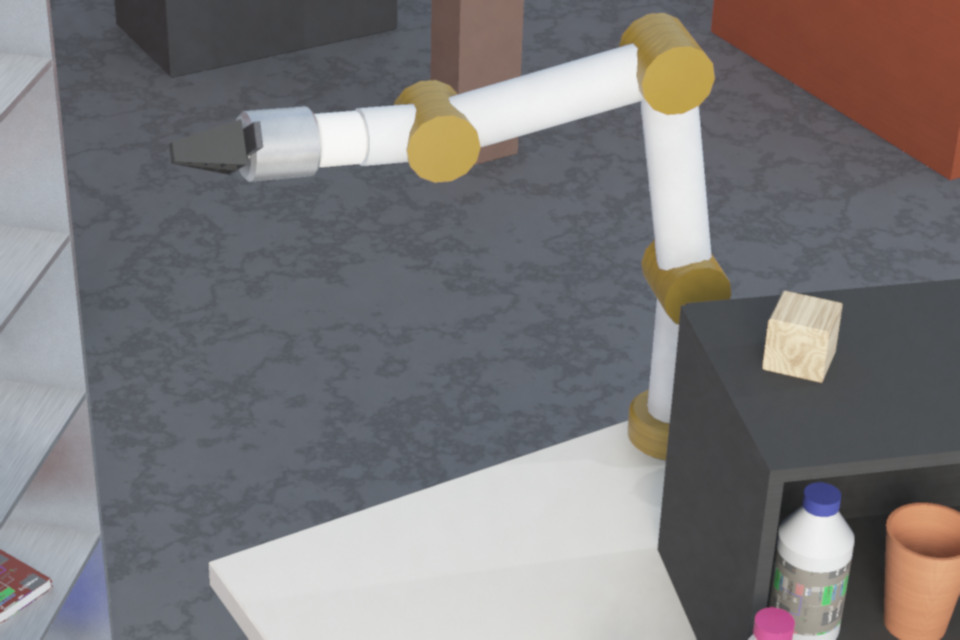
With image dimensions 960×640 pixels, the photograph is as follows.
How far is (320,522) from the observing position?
285.1 cm

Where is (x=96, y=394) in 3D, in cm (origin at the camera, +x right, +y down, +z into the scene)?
(-61.5, 12.0, 311.0)

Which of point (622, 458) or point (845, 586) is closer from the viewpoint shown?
point (845, 586)

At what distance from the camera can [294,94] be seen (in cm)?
403.8

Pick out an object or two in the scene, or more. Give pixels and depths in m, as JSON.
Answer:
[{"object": "bottle", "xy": [813, 564], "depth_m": 1.595}, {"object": "cup", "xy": [919, 577], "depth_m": 1.606}]

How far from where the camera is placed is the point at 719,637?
1601 mm

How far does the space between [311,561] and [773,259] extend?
1.935 metres

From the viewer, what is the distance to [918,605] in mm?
1625

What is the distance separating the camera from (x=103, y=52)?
4.186 meters

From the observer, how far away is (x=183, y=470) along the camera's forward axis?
294.8cm

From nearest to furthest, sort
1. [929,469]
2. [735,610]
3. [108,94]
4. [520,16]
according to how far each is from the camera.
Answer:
[735,610] < [929,469] < [520,16] < [108,94]

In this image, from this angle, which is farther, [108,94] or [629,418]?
[108,94]

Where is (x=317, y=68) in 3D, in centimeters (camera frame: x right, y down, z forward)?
(-34.8, -53.8, 414.6)

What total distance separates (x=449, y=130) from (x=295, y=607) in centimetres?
43.6

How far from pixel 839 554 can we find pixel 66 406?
1.070 m

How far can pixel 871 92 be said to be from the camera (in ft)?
12.876

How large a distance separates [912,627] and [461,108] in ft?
1.929

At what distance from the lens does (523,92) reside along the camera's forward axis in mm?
1676
